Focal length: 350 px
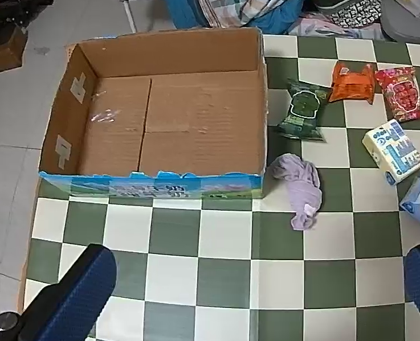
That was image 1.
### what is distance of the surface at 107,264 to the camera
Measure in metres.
Roughly 0.111 metres.

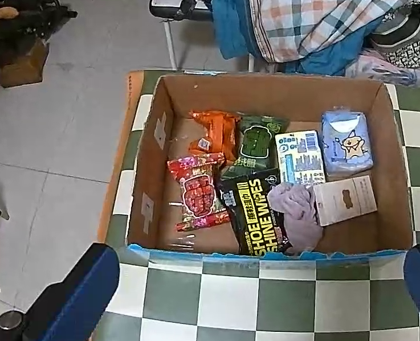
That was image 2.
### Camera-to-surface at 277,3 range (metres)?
Roughly 0.984 metres.

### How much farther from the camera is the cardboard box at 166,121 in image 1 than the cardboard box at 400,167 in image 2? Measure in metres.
0.208 metres.

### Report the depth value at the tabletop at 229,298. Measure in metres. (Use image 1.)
Roughly 0.494 metres.

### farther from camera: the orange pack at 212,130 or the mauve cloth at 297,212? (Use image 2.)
The orange pack.

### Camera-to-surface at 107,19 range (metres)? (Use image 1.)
Roughly 1.729 metres.

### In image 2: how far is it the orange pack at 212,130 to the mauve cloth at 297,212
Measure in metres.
Roughly 0.175 metres.

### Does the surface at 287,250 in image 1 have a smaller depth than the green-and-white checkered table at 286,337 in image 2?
No.

